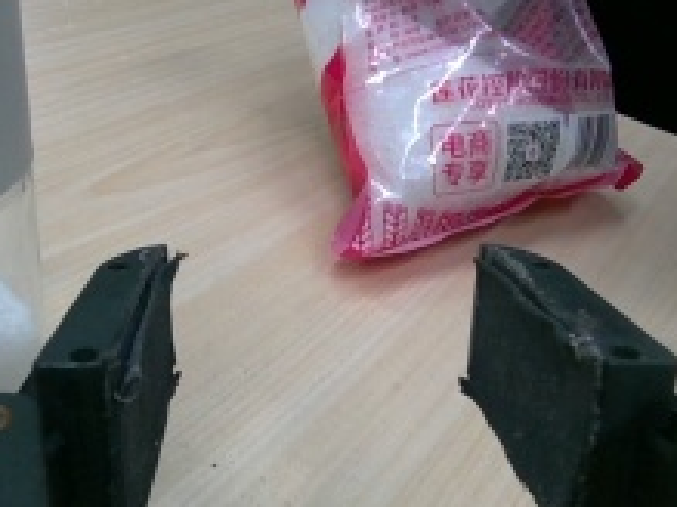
(1) hey which is further back, the table at pixel 313,369 or the spot at pixel 94,468
Tell me briefly.
Solution: Probably the table at pixel 313,369.
(2) hey which is further back, the spot at pixel 60,180 or the spot at pixel 295,162
Tell me briefly.
Solution: Probably the spot at pixel 295,162.
(3) hey which is further back, the spot at pixel 514,282 or the spot at pixel 381,38
Tell me briefly.
Solution: Probably the spot at pixel 381,38.
(4) hey which is further back, the spot at pixel 449,233 or the spot at pixel 245,329
Tell me briefly.
Solution: Probably the spot at pixel 449,233.
(5) Checking: how far is the spot at pixel 514,282 from the table at pixel 313,369? No need to be exact. Tell me briefly.
Solution: roughly 10 centimeters
(6) I'd like to know the distance between the spot at pixel 60,180 and the spot at pixel 449,233. No need to be exact. Tell me briefly.
Solution: Around 14 centimeters, point to point.
(7) Distance, the spot at pixel 245,329 to the spot at pixel 94,468? No need to be exact. Tell me briefly.
Solution: Roughly 12 centimeters in a straight line.
(8) Measure the straight-line distance from the spot at pixel 381,38 to the spot at pixel 295,162. No need to be exact. Tell me briefly.
Solution: approx 6 centimeters
